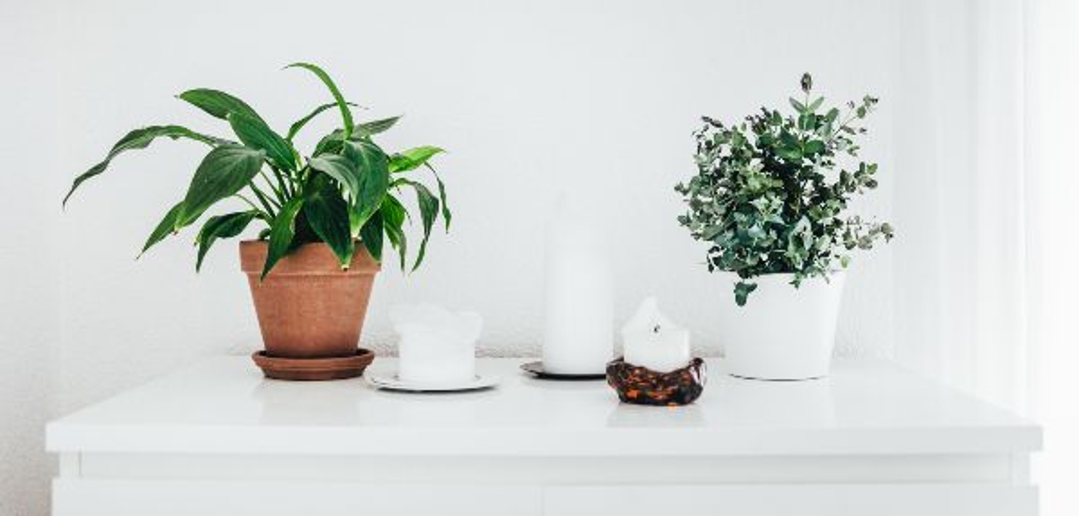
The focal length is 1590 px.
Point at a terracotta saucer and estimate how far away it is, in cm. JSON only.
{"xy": [313, 365], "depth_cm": 156.3}
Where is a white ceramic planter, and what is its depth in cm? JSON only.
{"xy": [784, 328], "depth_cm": 155.5}
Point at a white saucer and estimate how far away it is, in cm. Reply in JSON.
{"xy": [430, 387], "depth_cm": 149.0}
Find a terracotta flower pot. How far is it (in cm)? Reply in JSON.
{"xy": [310, 301], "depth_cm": 156.4}
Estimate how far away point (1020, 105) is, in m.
1.703
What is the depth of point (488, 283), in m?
1.791
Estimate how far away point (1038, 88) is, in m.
1.659
